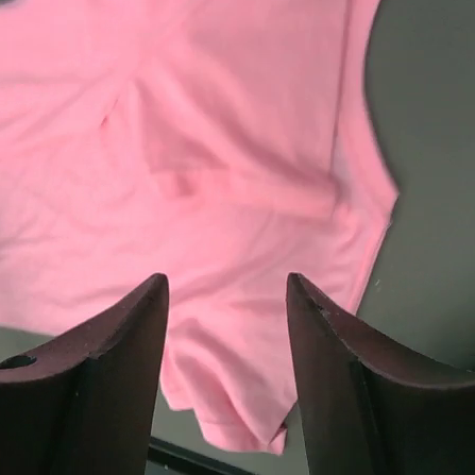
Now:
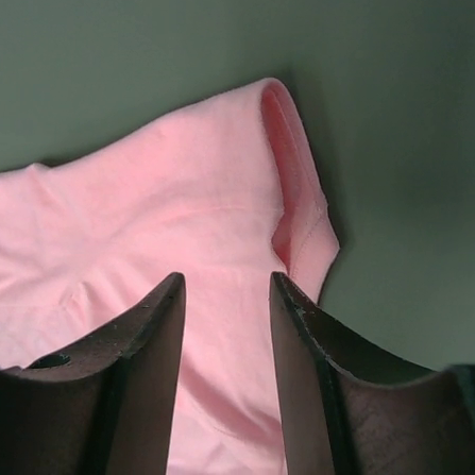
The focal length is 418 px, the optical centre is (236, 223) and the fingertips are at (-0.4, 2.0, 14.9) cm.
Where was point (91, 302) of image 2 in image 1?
[142, 100]
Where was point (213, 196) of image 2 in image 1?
out of view
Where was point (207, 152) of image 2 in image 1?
out of view
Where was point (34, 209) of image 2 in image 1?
[81, 15]
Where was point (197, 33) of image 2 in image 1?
out of view
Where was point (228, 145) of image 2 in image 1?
out of view
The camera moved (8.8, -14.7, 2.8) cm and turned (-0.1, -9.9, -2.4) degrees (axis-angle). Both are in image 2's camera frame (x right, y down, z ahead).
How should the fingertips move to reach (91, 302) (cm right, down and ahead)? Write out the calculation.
Same point in image 1: (142, 100)
Lens distortion: small
Corrected for the turn = (142, 100) rotated by (0.1, 9.9, 2.4) degrees = (221, 100)
Shift in y = 100 − 302 = -202 px
Pixels from centre = 100 − 223 = -123 px
Depth = (focal length × move down − pixels from centre × move ahead) / shift = (418 × (-14.7) − (-123) × 2.8) / (-202) = (-6144.6 − (-344.4)) / (-202) = -5800.2 / (-202) = 28.7 cm
Right of the camera = (x − centre x) × depth / focal length = (91 − 236) × 28.7 / 418 = -10.0 cm
Down from the camera = (y − centre y) × depth / focal length = (302 − 223) × 28.7 / 418 = 5.4 cm
Offset = (right, down, depth) − fingertips = (-10.0, 5.4, 28.7) − (-0.4, 2.0, 14.9) = (-9.6, 3.4, 13.8) cm
Would the fingertips close on that exact spot? no
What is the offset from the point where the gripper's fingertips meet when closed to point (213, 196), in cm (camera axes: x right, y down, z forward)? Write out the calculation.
Same point in image 1: out of view, so can't triangulate
Estimated depth ≈ 19.6 cm
Right of the camera = (x − centre x) × depth / focal length = (213 − 236) × 19.6 / 418 = -1.1 cm
Down from the camera = (y − centre y) × depth / focal length = (196 − 223) × 19.6 / 418 = -1.3 cm
Offset = (right, down, depth) − fingertips = (-1.1, -1.3, 19.6) − (-0.4, 2.0, 14.9) = (-0.7, -3.3, 4.7) cm
Would the fingertips close on that exact spot? no
